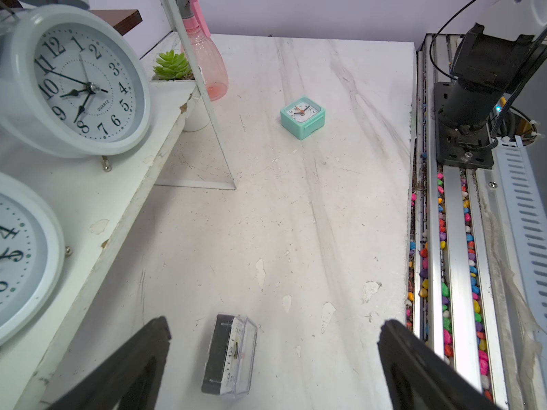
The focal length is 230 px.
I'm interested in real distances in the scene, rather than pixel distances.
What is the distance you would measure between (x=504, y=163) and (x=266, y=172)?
0.358m

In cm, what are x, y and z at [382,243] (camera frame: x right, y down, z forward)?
(14.1, 4.6, 29.6)

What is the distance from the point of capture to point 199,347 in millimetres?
258

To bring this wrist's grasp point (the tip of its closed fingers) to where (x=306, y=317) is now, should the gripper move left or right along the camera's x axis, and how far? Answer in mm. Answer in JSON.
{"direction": "right", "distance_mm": 35}

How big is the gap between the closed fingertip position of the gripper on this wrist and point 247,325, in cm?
15.9

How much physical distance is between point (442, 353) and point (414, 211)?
16.9cm

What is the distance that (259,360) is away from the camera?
0.244 m

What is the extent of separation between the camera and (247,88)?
0.522 m

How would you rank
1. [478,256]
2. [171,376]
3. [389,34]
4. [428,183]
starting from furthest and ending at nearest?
[389,34] → [428,183] → [478,256] → [171,376]

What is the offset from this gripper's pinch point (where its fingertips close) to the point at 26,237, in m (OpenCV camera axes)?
(-0.125, -0.034, 0.022)

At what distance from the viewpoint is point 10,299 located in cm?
11.3

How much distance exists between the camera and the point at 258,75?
1.797 feet

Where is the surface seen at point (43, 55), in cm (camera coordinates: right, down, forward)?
(-13.1, -8.0, 13.2)

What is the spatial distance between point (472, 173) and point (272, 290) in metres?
0.333

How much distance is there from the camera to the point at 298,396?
22.5cm

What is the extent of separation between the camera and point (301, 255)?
0.982ft

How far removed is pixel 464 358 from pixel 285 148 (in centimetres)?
34.1

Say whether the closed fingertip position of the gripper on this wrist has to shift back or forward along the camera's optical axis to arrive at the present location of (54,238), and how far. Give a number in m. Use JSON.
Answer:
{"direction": "forward", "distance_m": 0.024}

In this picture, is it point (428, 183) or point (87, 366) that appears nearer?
point (87, 366)

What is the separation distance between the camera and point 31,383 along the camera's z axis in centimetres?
11.0

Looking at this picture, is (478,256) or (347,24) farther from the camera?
(347,24)

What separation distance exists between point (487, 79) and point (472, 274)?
0.809 ft

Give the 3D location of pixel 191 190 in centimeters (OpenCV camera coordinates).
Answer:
(-13.3, -2.3, 37.9)

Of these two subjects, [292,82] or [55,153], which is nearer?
[55,153]

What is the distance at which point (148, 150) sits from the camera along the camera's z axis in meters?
0.188

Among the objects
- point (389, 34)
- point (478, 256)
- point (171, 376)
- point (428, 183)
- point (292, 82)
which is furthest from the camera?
point (389, 34)
